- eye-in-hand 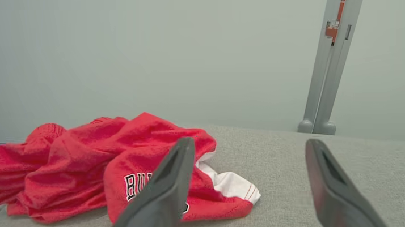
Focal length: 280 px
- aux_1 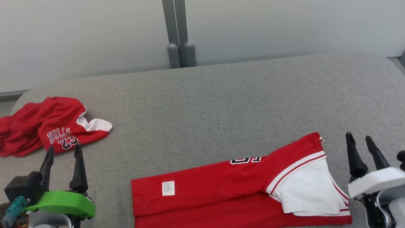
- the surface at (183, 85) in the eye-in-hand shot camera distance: 30.2 inches
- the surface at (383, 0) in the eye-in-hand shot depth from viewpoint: 23.0 inches
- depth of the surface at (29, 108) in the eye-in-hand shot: 34.7 inches
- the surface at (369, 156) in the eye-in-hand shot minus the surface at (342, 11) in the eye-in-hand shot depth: -9.2 inches
